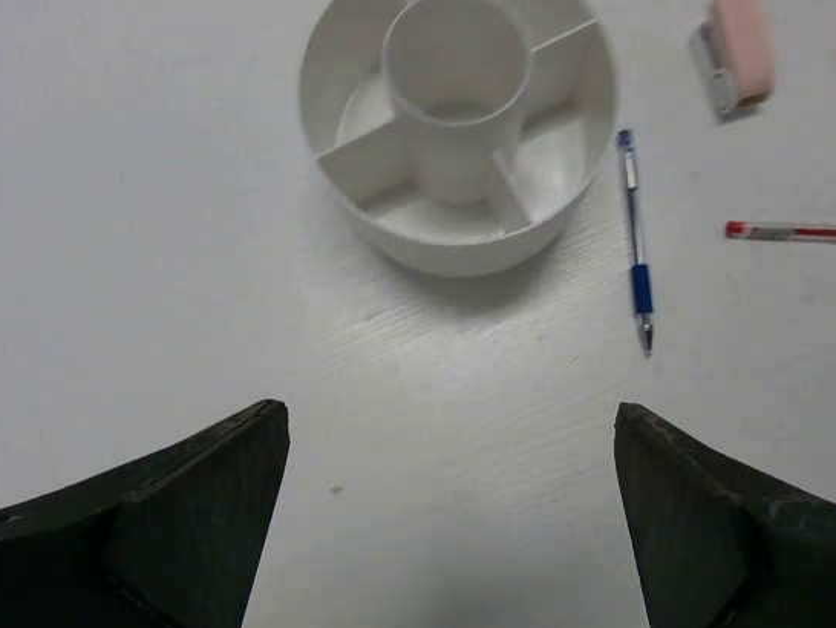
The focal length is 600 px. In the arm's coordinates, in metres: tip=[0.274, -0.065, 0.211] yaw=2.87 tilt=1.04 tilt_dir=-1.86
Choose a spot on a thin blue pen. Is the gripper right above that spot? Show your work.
Thin blue pen: pixel (639, 311)
Where the gripper would land: (456, 433)
Gap right in the picture ≈ 0.106 m
Gap up in the picture ≈ 0.070 m
Picture right, in the arm's axes = (cos(yaw), sin(yaw)) = (cos(2.87), sin(2.87)) = (-0.963, 0.268)
Picture up, in the arm's axes = (-sin(yaw), cos(yaw)) = (-0.268, -0.963)
Move = gap right × picture right + gap up × picture up = 0.106 × (-0.963, 0.268) + 0.070 × (-0.268, -0.963) = (-0.121, -0.039) m
Target = tip + move = (0.274, -0.065) + (-0.121, -0.039) = (0.153, -0.104) m
Distance to move = √((-0.121)² + (-0.039)²) = 0.127 m
Lined up (within 0.02 m)? 0.127 ≥ 0.02, so no
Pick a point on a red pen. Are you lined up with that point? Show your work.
Red pen: pixel (758, 232)
Where the gripper would land: (456, 433)
Gap right in the picture ≈ 0.181 m
Gap up in the picture ≈ 0.119 m
Picture right, in the arm's axes = (cos(yaw), sin(yaw)) = (cos(2.87), sin(2.87)) = (-0.963, 0.268)
Picture up, in the arm's axes = (-sin(yaw), cos(yaw)) = (-0.268, -0.963)
Move = gap right × picture right + gap up × picture up = 0.181 × (-0.963, 0.268) + 0.119 × (-0.268, -0.963) = (-0.206, -0.066) m
Target = tip + move = (0.274, -0.065) + (-0.206, -0.066) = (0.068, -0.131) m
Distance to move = √((-0.206)² + (-0.066)²) = 0.216 m
Lined up (within 0.02 m)? 0.216 ≥ 0.02, so no
